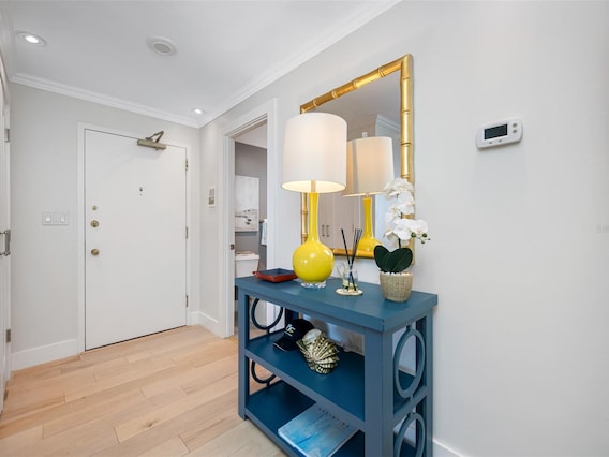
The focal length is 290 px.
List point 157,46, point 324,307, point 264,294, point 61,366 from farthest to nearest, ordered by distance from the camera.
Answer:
point 61,366 → point 157,46 → point 264,294 → point 324,307

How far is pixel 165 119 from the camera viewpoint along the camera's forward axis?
9.62 feet

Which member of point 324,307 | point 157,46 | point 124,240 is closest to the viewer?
point 324,307

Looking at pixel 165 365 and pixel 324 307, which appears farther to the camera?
pixel 165 365

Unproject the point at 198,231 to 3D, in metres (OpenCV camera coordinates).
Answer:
(-1.20, 0.03, 3.18)

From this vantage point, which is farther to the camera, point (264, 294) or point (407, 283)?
point (264, 294)

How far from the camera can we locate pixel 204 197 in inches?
121

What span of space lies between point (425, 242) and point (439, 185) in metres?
0.27

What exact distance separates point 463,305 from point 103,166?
299 cm

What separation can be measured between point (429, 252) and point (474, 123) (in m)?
0.58

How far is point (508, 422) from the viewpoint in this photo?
45.2 inches

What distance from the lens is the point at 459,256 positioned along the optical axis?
127 centimetres

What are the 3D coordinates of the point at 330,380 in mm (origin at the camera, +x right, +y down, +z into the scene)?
(117, 697, 1321)

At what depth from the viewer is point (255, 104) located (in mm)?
2361

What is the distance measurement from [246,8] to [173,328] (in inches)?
115

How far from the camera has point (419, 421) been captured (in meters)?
1.28

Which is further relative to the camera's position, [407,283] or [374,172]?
[374,172]

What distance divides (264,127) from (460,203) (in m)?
2.47

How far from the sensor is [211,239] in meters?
2.95

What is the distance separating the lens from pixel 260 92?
232cm

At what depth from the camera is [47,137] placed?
226cm

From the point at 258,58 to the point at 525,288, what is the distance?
205cm

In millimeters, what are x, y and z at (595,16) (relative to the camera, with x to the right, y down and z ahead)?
(950, -694, 981)
